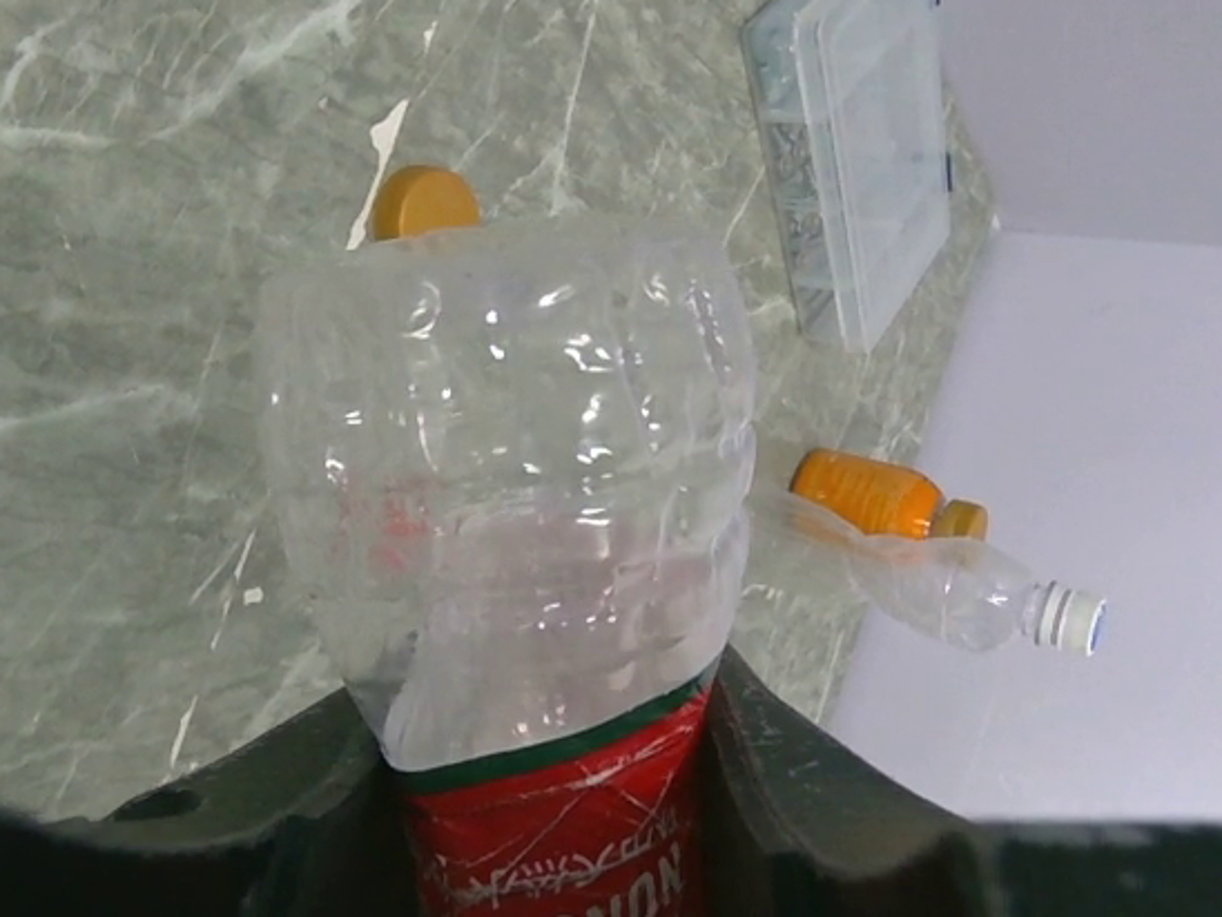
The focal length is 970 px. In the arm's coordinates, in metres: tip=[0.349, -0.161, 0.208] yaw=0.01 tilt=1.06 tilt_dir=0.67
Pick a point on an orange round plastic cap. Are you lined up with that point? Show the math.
Orange round plastic cap: at (429, 199)
Where the gripper would land, going straight down: (11, 442)
Gap right in the picture ≈ 0.139 m
Gap up in the picture ≈ 0.062 m
Picture right, in the arm's axes = (cos(yaw), sin(yaw)) = (cos(0.01), sin(0.01)) = (1.000, 0.010)
Picture up, in the arm's axes = (-sin(yaw), cos(yaw)) = (-0.010, 1.000)
Move = gap right · picture right + gap up · picture up = 0.139 · (1.000, 0.010) + 0.062 · (-0.010, 1.000) = (0.138, 0.063) m
Goal = tip + move = (0.349, -0.161) + (0.138, 0.063) = (0.487, -0.098) m
Length of the move = √(0.138² + 0.063²) = 0.152 m
Lined up (within 0.02 m)? 0.152 ≥ 0.02, so no
